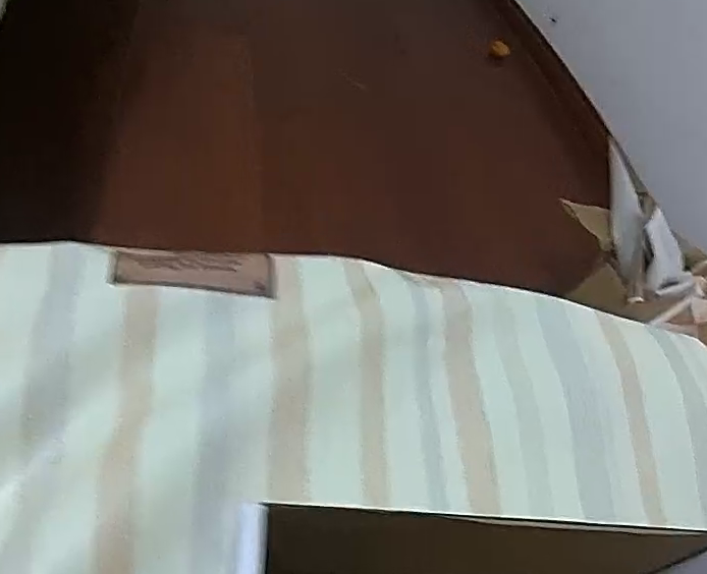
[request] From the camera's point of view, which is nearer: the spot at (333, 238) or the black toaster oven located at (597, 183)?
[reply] Not visible
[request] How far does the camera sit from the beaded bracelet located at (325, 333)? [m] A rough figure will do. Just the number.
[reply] Beaded bracelet not visible
[request] Does the spot at (73, 372) appear closer to the camera than the spot at (542, 287) in this picture?
[reply] Yes
[request] For this image, determine the depth of the dark wooden floor located at (259, 102). [m] A rough figure will do. Just the number.
[reply] 1.14
